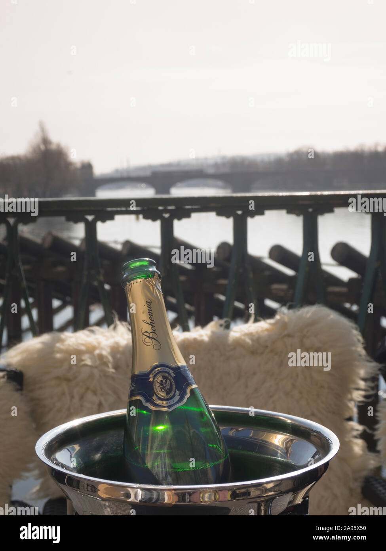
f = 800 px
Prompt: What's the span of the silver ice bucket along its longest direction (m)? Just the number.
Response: 0.223

